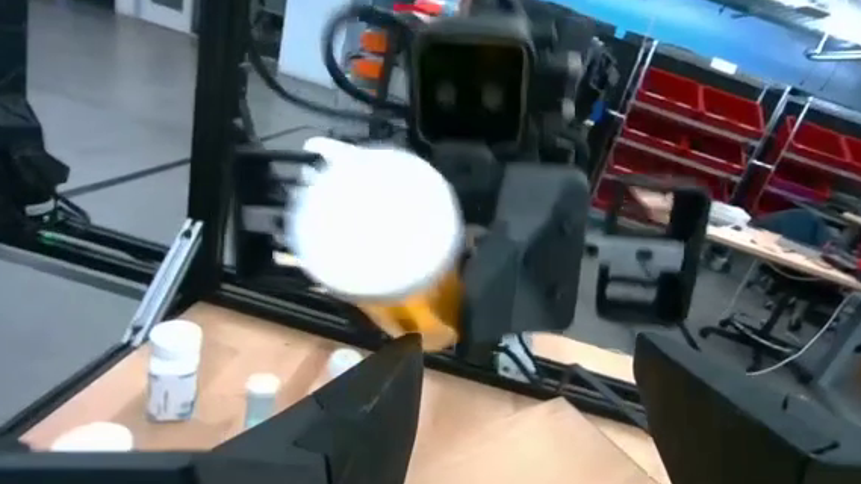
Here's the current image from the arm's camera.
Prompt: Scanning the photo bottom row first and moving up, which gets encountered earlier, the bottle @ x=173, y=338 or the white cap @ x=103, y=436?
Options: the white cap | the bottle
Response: the white cap

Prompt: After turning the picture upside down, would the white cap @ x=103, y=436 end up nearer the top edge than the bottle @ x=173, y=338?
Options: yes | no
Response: yes

